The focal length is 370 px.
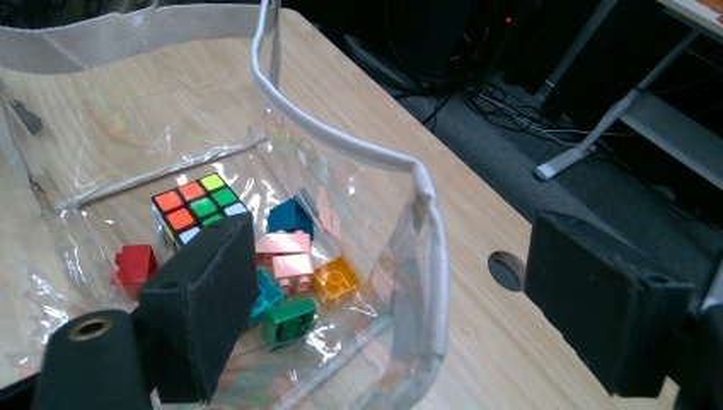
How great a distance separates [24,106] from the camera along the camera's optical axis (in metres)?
0.36

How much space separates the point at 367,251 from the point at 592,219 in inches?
60.73

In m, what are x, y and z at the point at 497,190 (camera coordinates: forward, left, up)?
(1.520, -0.561, 0.065)

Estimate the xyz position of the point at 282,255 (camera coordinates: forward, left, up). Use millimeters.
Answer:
(306, 64, -40)

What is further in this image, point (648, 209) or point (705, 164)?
point (648, 209)

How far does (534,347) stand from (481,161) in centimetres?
135.5

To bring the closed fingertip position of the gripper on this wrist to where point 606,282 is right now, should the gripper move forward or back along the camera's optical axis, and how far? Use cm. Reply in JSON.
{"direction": "back", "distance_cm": 4.5}

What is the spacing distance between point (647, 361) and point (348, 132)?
42.9 centimetres

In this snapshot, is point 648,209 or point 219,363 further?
point 648,209

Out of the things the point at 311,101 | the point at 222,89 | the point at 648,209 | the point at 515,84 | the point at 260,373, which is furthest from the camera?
the point at 515,84

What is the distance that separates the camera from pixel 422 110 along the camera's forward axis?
1.73m

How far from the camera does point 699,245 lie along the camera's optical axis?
164.0 cm

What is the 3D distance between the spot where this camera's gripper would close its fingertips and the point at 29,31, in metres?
0.21

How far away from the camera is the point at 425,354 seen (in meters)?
0.13

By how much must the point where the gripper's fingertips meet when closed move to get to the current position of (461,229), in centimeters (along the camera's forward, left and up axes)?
(30.4, -10.4, -1.8)

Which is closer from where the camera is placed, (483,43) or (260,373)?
(260,373)

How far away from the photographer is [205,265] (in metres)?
0.07

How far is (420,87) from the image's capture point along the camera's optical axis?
5.866 ft

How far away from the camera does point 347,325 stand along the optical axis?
313 millimetres

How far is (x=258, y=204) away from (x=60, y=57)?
19.4 centimetres

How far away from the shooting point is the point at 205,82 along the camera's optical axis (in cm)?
45.8

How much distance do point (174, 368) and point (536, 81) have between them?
7.860 feet

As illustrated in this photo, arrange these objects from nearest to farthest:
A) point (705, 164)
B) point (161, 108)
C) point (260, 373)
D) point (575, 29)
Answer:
point (260, 373), point (161, 108), point (705, 164), point (575, 29)

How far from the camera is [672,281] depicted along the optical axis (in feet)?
0.20

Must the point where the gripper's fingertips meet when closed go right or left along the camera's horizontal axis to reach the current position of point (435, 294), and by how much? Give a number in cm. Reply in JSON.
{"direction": "right", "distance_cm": 1.8}

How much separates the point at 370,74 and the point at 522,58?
2.979 feet

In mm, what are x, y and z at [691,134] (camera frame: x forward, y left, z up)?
(1558, -1402, 305)
